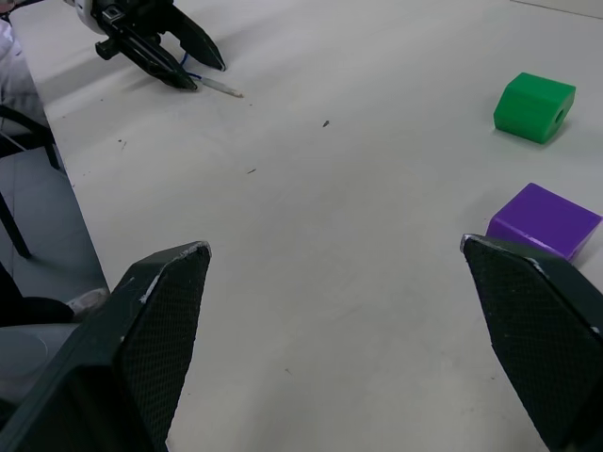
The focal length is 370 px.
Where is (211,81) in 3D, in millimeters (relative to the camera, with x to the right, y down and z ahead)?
(-76, -123, 319)

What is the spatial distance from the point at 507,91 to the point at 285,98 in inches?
5.93

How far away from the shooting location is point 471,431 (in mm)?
114

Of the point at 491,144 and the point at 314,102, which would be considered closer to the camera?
the point at 491,144

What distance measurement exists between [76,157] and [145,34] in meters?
0.126

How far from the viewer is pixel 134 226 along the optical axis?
0.719 feet

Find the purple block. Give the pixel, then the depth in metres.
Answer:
(545,219), 0.139 metres

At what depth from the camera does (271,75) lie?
309mm

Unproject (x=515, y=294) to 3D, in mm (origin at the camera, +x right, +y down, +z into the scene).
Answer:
(46, 15, 78)

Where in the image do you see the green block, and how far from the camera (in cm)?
(533, 106), 19.0 cm

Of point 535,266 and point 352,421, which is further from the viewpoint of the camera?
point 352,421

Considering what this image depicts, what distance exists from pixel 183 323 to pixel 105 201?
0.190 meters

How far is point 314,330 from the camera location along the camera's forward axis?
0.154 m

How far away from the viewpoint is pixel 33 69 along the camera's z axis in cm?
42.9

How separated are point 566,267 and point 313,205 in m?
0.138

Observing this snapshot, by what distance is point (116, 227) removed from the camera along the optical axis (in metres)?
0.221

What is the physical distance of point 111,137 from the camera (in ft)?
0.957

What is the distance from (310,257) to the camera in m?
0.179

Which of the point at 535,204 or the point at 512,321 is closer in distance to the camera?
the point at 512,321
